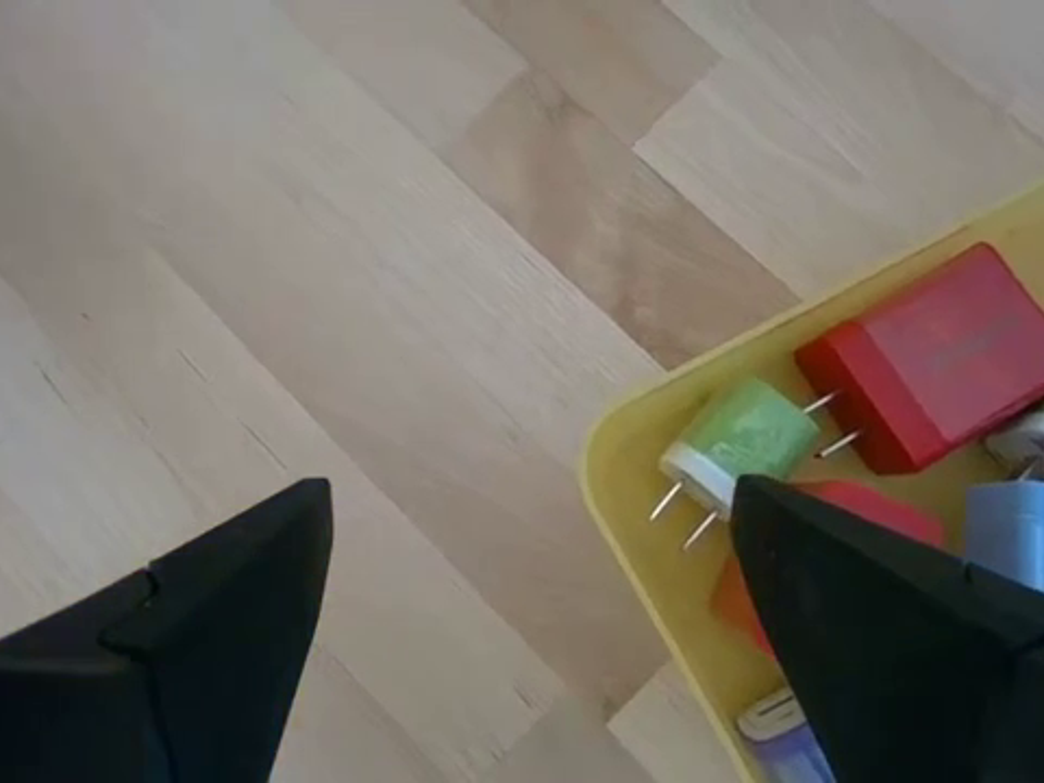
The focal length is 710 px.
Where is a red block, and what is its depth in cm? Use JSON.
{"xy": [936, 366], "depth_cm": 19.3}
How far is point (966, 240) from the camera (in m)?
0.22
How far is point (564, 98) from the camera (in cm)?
24.5
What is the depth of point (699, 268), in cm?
23.2
